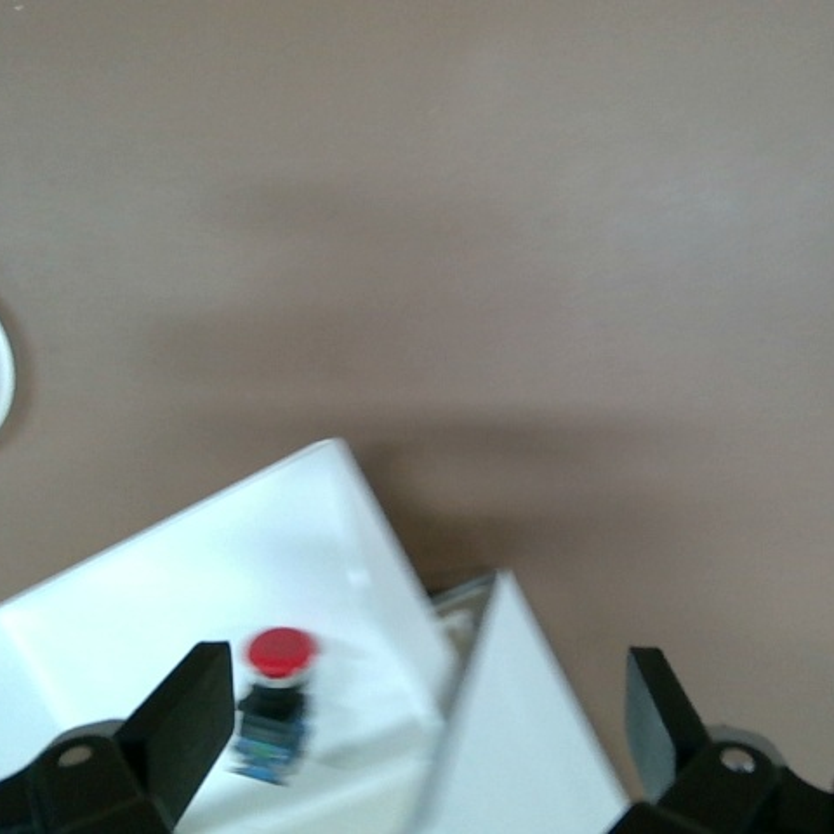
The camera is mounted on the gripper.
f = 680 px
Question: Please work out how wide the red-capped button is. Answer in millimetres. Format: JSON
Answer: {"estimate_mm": 37}

